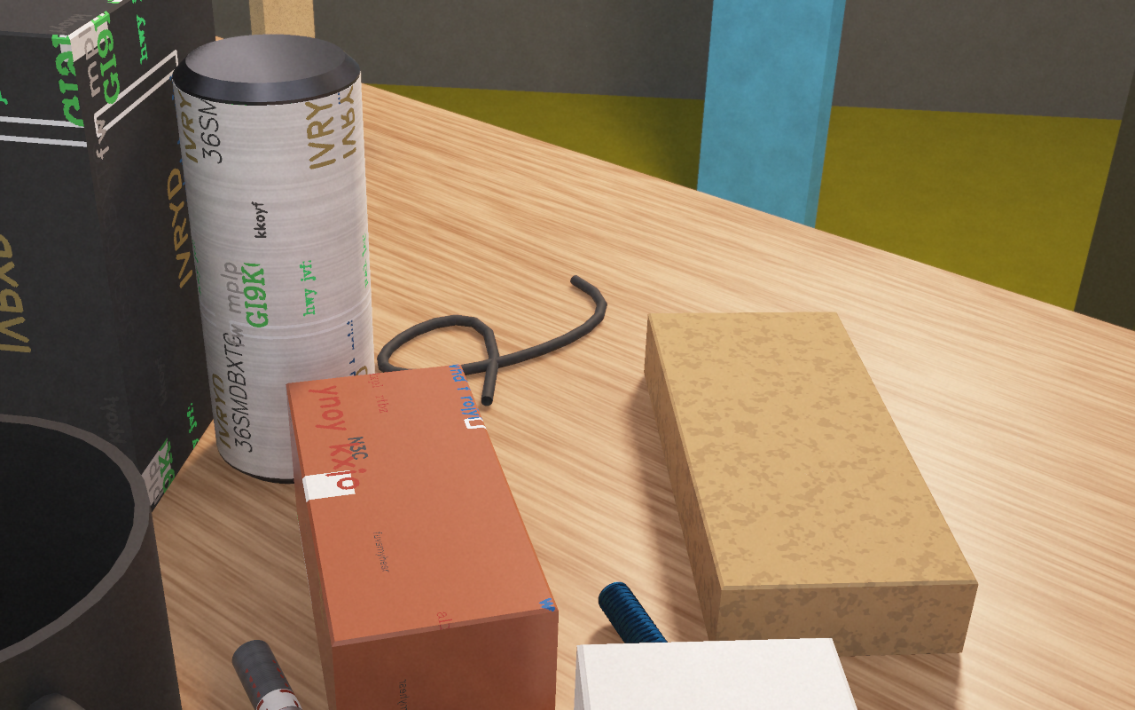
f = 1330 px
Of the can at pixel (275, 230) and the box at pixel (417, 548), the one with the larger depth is the can.
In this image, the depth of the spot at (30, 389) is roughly 391mm.
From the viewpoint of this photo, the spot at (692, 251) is 590mm away.
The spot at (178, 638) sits 367mm from the camera.
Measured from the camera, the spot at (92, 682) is 253mm away.
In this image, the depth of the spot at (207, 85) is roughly 365mm.
